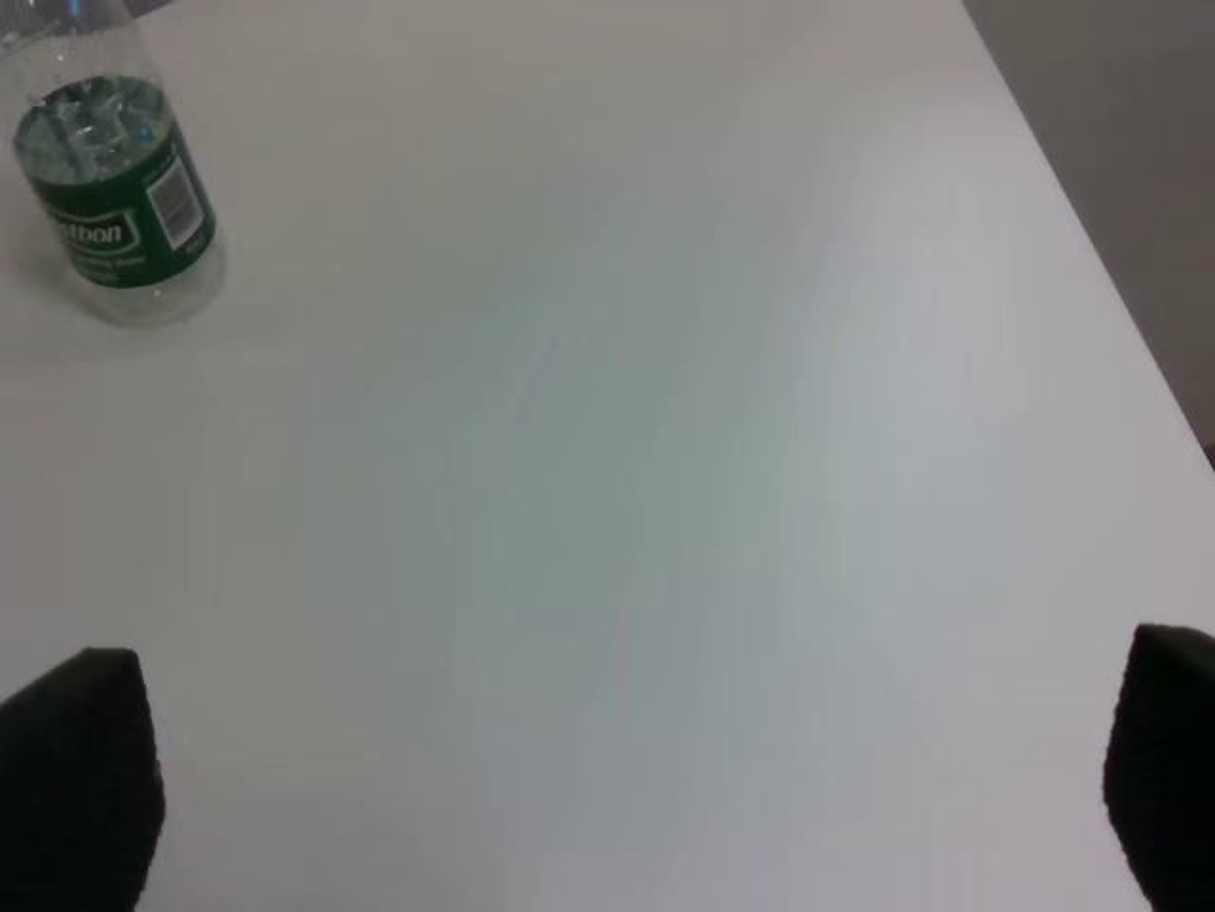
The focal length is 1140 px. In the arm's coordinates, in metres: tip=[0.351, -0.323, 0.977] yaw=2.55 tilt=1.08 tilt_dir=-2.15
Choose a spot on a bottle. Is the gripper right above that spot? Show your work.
Bottle: pixel (86, 113)
Spot straight below the gripper: below the image
Offset right in the image ≈ -0.183 m
Offset up in the image ≈ 0.290 m
Image right, in the arm's axes = (cos(yaw), sin(yaw)) = (cos(2.55), sin(2.55)) = (-0.830, 0.558)
Image up, in the arm's axes = (-sin(yaw), cos(yaw)) = (-0.558, -0.830)
Move = offset right × image right + offset up × image up = -0.183 × (-0.830, 0.558) + 0.290 × (-0.558, -0.830) = (-0.010, -0.343) m
Goal = tip + move = (0.351, -0.323) + (-0.010, -0.343) = (0.341, -0.666) m
Length of the move = √((-0.010)² + (-0.343)²) = 0.343 m
Lined up (within 0.02 m)? 0.343 ≥ 0.02, so no
